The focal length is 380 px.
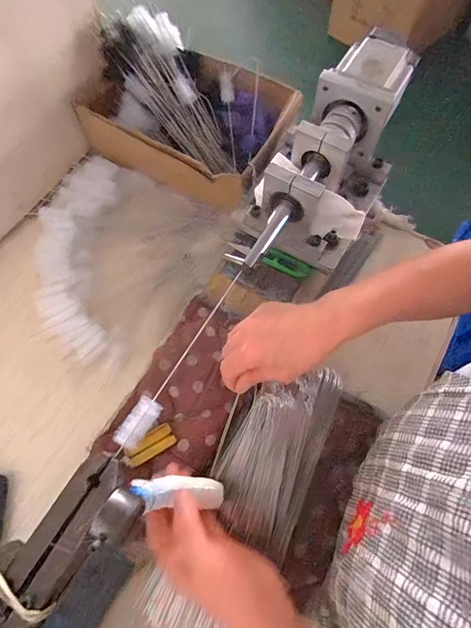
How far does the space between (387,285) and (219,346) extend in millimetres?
187

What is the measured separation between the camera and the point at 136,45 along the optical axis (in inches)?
20.86

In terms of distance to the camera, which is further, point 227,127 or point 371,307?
point 227,127

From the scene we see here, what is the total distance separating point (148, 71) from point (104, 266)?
287 mm

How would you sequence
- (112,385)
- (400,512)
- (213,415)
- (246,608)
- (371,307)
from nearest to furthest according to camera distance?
(400,512) < (246,608) < (371,307) < (213,415) < (112,385)

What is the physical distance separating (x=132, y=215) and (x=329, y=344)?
0.37 metres

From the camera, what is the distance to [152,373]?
40.7cm

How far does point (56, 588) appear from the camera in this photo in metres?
0.26

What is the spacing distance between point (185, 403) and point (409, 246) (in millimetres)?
394

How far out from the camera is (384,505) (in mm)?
265

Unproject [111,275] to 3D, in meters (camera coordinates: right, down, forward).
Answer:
(-0.172, -0.053, 0.519)

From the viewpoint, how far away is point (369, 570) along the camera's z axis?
246 millimetres

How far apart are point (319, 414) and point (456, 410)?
0.20m

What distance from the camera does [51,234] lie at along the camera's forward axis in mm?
509

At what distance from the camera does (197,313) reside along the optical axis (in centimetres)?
44.0

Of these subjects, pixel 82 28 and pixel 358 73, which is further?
pixel 82 28

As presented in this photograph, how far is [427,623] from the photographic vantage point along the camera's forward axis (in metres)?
0.20

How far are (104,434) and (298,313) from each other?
233 millimetres

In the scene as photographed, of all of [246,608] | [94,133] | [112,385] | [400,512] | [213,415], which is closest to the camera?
[400,512]

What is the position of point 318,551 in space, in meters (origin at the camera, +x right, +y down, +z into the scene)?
(0.086, 0.246, 0.389)

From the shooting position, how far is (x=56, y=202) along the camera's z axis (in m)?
0.52

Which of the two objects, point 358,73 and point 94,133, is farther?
point 94,133

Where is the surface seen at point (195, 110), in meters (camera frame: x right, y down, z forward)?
(-0.059, -0.299, 0.550)
